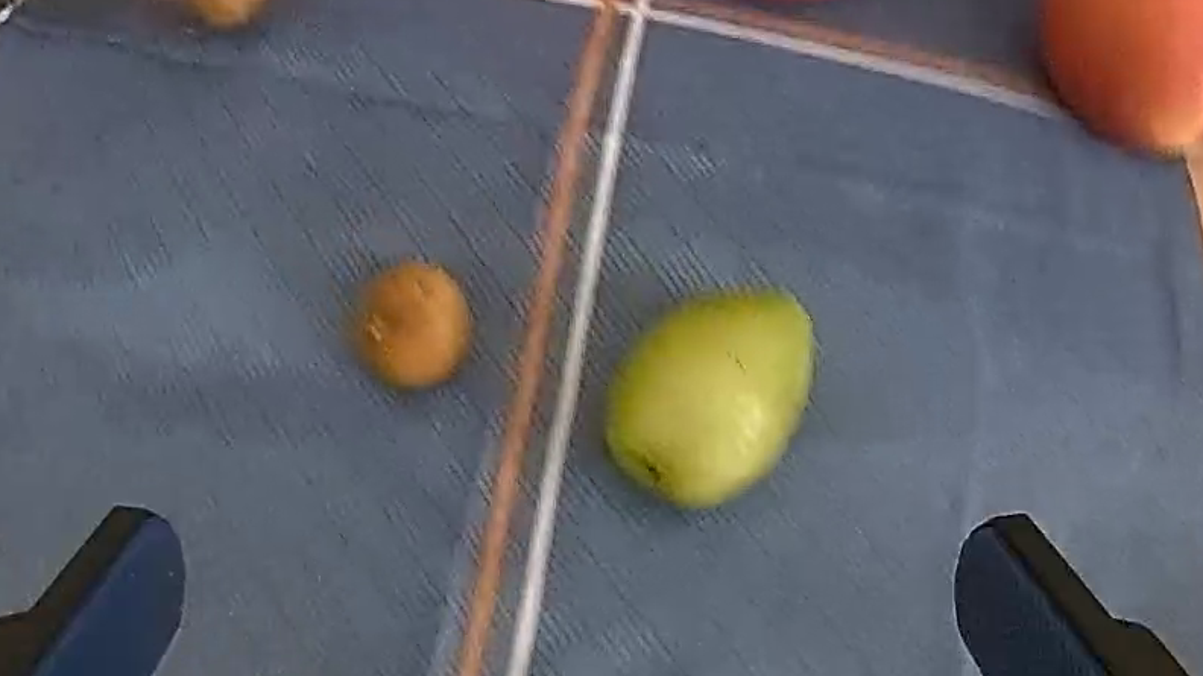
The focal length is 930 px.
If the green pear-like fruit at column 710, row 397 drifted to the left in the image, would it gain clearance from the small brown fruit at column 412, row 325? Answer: no
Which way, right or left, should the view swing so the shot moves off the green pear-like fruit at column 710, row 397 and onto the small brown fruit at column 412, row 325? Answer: left
